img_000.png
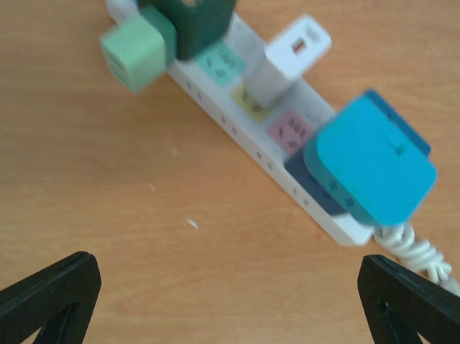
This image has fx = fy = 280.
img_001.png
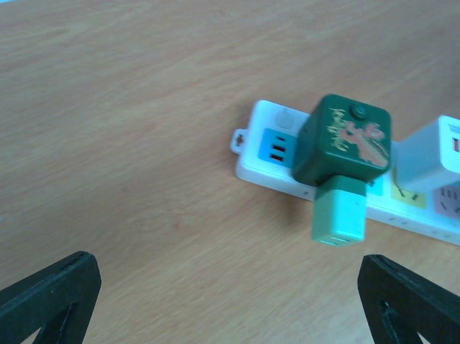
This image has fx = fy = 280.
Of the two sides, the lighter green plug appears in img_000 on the left.
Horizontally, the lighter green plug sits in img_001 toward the right.
